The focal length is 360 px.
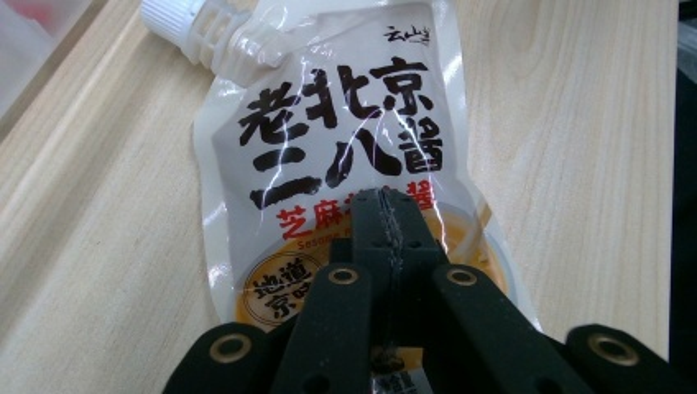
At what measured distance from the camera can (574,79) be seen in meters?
0.145

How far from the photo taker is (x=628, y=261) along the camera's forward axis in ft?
0.410

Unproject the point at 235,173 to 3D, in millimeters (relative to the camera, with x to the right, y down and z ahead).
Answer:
(-32, -7, 102)

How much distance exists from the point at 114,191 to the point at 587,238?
157 mm

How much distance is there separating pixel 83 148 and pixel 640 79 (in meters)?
0.212

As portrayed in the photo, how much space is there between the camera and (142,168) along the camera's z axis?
110 millimetres

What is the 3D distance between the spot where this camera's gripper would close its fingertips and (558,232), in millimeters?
65

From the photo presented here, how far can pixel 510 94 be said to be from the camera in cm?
13.8

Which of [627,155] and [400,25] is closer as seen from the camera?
[400,25]

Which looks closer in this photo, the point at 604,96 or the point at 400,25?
the point at 400,25

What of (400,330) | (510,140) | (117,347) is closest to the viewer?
(400,330)

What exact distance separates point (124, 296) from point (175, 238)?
0.020 meters

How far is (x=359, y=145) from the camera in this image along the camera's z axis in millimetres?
101

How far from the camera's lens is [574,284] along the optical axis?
0.120 meters

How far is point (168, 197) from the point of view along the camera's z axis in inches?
4.29

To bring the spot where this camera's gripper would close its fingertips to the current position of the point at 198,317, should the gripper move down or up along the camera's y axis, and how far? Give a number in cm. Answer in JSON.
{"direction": "down", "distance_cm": 2.7}

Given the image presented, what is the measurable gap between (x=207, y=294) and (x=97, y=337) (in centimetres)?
3.0

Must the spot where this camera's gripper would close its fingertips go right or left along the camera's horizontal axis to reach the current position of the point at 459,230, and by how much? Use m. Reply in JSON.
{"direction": "right", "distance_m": 0.019}

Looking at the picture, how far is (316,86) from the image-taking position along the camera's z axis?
0.102m

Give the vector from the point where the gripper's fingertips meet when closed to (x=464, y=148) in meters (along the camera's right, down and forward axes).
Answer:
(0.031, -0.025, 0.013)

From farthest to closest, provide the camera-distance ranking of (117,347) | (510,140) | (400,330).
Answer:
(510,140) > (117,347) > (400,330)

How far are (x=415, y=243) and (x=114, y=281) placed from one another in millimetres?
85

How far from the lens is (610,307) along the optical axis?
0.391 ft

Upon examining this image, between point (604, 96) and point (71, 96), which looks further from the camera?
point (604, 96)

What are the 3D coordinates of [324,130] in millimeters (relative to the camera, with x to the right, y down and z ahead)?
(-7, -19, 100)

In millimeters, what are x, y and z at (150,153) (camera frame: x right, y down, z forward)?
(-63, -14, 112)

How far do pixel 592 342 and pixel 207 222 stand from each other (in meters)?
0.098
